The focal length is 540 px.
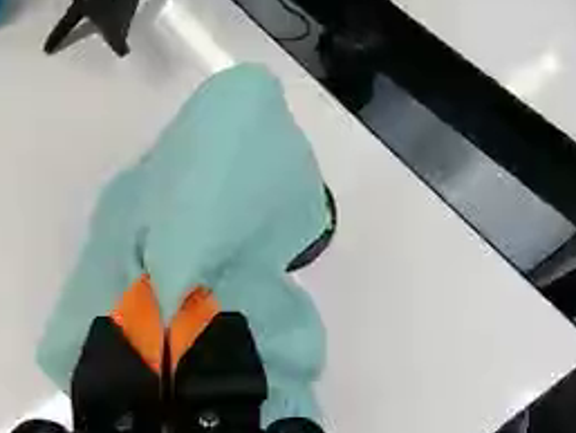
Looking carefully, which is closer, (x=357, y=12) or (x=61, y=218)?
(x=61, y=218)

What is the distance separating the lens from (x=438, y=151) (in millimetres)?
456

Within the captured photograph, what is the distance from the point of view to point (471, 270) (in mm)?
390

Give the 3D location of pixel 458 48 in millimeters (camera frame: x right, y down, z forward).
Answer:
(124, -127, 441)

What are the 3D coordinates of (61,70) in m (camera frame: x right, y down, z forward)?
(-0.195, -0.128, 0.435)

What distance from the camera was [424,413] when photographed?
1.176 ft

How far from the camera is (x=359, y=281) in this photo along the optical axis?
38.4 centimetres

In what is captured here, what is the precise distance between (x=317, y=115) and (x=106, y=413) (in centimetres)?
33.7

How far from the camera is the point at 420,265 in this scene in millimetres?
391

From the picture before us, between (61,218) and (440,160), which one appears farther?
(440,160)

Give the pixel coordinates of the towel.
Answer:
(216, 187)

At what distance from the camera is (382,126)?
18.02 inches

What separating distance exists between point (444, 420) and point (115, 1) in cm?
35.0

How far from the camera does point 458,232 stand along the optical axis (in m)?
0.400

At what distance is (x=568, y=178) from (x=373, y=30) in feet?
0.600

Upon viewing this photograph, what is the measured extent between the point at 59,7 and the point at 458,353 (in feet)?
1.402

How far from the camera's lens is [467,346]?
0.373 metres
